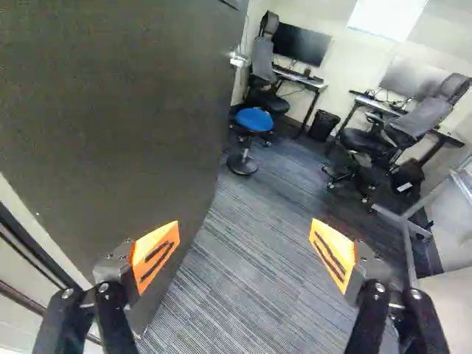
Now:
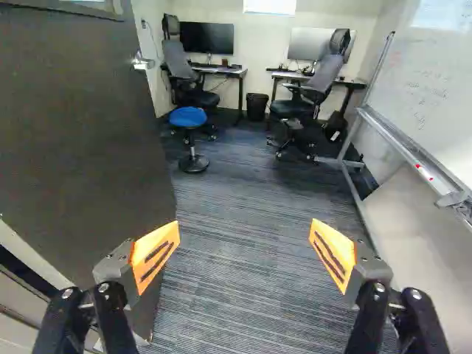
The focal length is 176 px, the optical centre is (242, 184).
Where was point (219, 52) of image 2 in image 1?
[305, 61]
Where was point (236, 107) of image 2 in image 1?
[301, 120]
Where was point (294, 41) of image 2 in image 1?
[392, 70]
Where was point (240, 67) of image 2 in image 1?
[322, 81]
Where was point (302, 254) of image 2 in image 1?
[324, 314]
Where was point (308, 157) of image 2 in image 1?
[364, 200]
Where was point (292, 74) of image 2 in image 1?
[378, 104]
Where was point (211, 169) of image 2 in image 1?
[256, 176]
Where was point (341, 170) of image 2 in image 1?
[401, 231]
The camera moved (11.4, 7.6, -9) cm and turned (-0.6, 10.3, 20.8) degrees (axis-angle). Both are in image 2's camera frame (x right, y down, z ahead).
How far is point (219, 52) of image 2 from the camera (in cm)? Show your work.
Same point in image 1: (305, 61)
Lens distortion: small
Corrected for the turn = (305, 61) rotated by (0.6, -10.3, -20.8) degrees = (226, 53)
Disparity in x = 226 - 219 = 7 px, too small to triangulate
Depth: about 265.1 cm
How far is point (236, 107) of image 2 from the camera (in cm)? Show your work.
Same point in image 1: (301, 120)
Lens distortion: small
Corrected for the turn = (301, 120) rotated by (0.6, -10.3, -20.8) degrees = (243, 109)
Disparity in x = 243 - 236 = 7 px, too small to triangulate
Depth: about 327.5 cm
